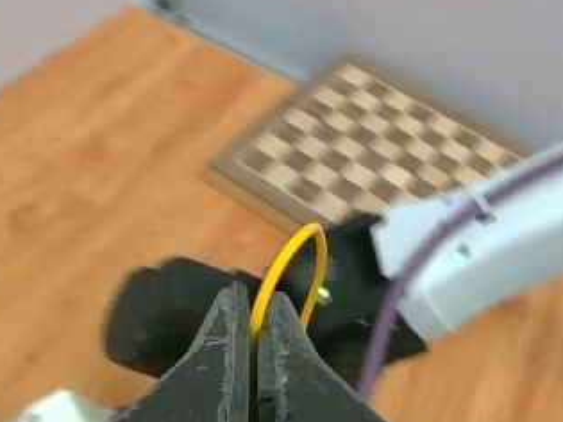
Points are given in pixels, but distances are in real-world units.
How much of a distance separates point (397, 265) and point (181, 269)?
0.114 meters

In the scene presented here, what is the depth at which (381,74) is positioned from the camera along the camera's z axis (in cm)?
96.9

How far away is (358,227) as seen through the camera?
1.425ft

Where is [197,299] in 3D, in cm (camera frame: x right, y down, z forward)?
(-4.4, 4.6, 40.2)

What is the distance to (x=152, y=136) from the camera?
0.851 meters

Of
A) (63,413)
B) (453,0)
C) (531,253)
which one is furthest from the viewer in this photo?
(453,0)

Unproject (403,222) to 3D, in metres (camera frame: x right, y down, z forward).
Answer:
(0.066, 0.006, 0.422)

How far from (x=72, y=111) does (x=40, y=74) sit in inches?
2.97

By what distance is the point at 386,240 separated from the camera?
41.9 cm

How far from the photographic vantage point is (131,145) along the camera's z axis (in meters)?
0.836

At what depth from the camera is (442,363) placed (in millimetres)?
716

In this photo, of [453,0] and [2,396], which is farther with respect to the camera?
[453,0]

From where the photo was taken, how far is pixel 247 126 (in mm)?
892

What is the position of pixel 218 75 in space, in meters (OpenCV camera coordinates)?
(-0.077, -0.165, 0.947)

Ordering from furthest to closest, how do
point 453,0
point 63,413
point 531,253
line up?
point 453,0 → point 63,413 → point 531,253

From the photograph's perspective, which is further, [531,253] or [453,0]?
[453,0]

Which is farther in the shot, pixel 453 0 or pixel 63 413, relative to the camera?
pixel 453 0

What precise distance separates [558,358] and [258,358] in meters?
0.700

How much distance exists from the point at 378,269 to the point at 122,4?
70.9 centimetres

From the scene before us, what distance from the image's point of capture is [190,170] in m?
0.827

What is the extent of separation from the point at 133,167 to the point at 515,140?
459 mm

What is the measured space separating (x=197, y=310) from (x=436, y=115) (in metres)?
0.603

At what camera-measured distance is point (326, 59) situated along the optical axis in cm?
101.6
